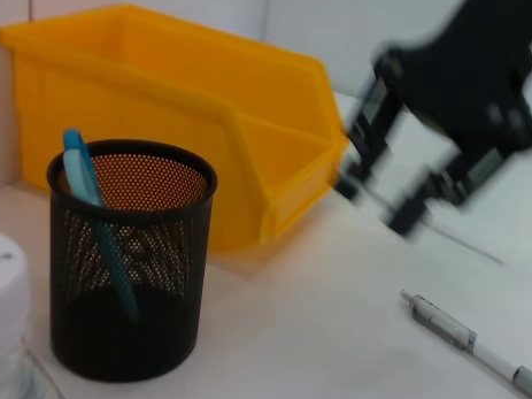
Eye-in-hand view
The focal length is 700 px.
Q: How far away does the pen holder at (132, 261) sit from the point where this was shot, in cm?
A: The camera is 33.8 cm from the pen holder at (132, 261).
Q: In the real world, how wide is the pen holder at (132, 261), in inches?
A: That'd be about 3.0 in.
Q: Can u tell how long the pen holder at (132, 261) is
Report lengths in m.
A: About 0.127 m.
